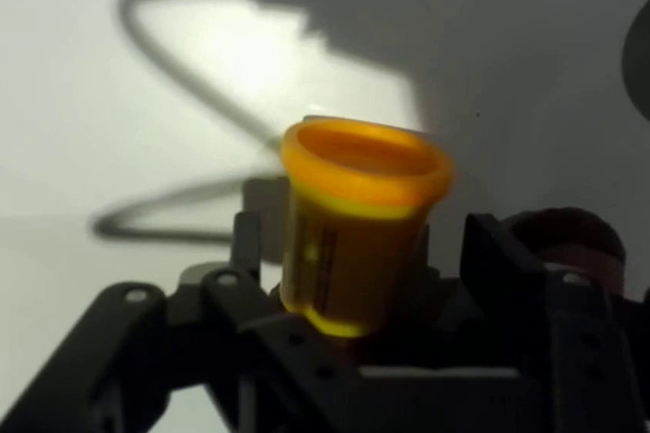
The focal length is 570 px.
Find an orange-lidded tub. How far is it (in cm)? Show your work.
Location: (343, 264)
Edges: (288, 193), (413, 255)
Size in pixels = sqrt((413 - 288)**2 + (255 - 193)**2) = 140 px
Real size ~ 3.9 cm
Distance = focal length * real size / size in pixels = 570 * 3.9 / 140 = 15.9 cm
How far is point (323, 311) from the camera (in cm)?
16.3
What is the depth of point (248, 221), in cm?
15.3
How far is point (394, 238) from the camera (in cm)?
15.2
